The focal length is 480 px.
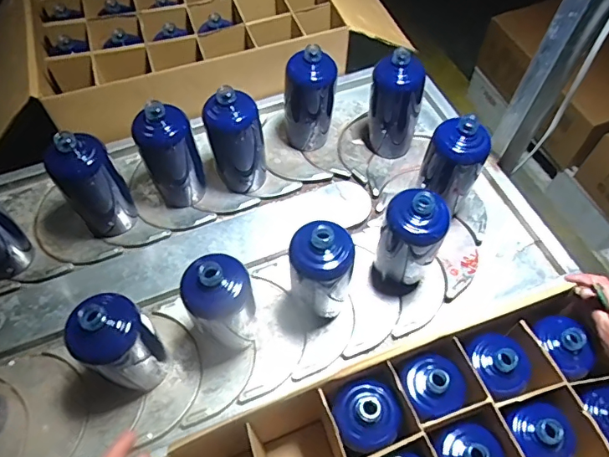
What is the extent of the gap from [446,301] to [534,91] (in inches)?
13.12

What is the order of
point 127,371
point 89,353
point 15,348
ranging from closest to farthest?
point 89,353 < point 127,371 < point 15,348

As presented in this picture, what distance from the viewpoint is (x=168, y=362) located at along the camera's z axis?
667 mm

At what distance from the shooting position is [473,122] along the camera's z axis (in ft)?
2.073

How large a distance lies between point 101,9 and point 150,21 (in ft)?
0.325

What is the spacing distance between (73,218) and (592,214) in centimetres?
143.3

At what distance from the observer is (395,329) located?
2.261 feet

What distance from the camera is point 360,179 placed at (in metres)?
0.823

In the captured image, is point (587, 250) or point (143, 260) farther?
point (587, 250)

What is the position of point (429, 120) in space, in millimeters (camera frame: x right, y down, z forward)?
(235, -203, 901)

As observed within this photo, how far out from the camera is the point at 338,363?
2.184 feet

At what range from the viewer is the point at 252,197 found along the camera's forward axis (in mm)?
806

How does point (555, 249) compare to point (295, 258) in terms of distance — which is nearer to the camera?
point (295, 258)

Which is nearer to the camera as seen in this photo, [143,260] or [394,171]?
[143,260]

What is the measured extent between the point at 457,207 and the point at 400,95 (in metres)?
0.206

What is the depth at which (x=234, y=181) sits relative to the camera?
805 mm

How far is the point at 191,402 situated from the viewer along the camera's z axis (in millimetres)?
634

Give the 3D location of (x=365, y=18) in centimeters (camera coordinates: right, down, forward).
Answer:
(12.0, -40.7, 93.8)

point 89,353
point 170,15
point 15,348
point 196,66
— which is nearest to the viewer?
point 89,353

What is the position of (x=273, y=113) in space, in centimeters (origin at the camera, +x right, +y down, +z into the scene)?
(-5.5, -21.0, 88.9)

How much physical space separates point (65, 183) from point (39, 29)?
16.05 inches

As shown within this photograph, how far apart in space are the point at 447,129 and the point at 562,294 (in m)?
0.263

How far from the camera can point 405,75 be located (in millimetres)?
723
